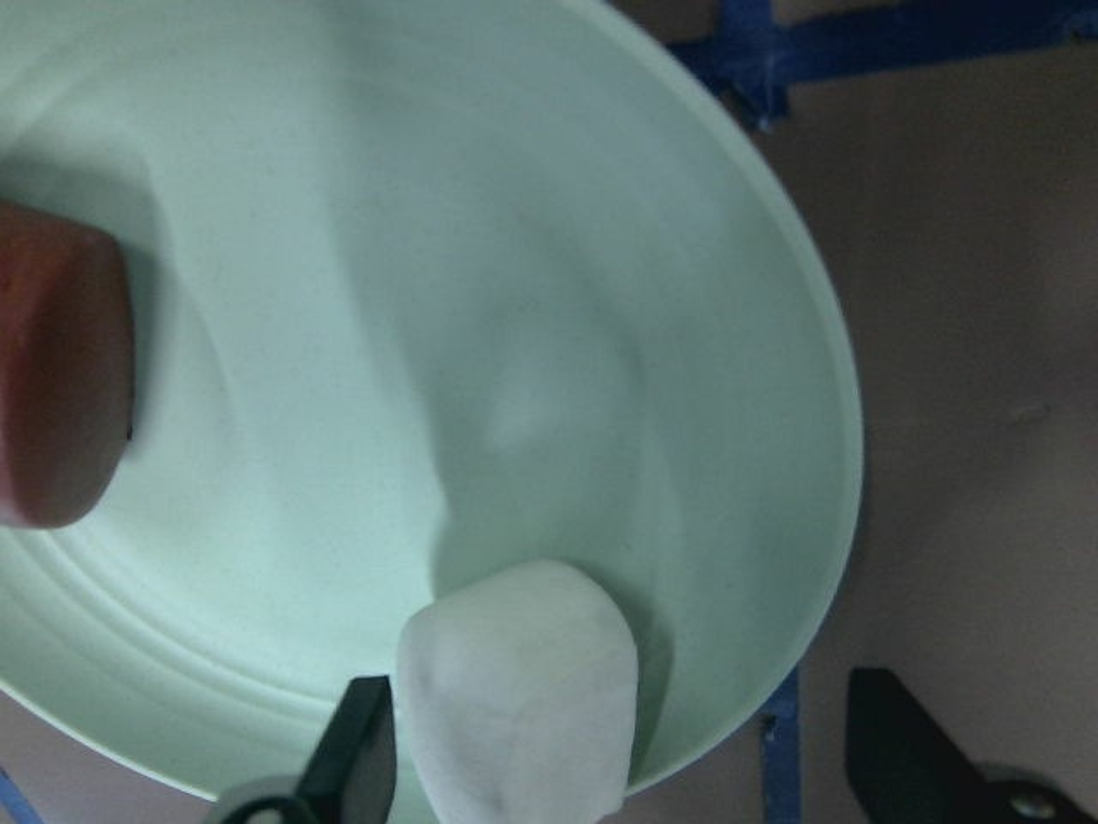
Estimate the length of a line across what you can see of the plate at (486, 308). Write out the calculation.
Actual size ~ 14.4 cm
Opposite edges: (138, 398), (856, 398)
Apparent size = 856 - 138 = 718 px
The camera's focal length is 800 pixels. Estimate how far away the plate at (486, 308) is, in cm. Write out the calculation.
Distance = focal length * actual size / apparent size = 800 * 14.4 / 718 = 16.0 cm
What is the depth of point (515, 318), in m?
0.16
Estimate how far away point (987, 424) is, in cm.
16.2
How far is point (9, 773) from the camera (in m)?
0.25
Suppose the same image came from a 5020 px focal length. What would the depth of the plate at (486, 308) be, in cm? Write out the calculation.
Distance = focal length * actual size / apparent size = 5020 * 14.4 / 718 = 100.7 cm
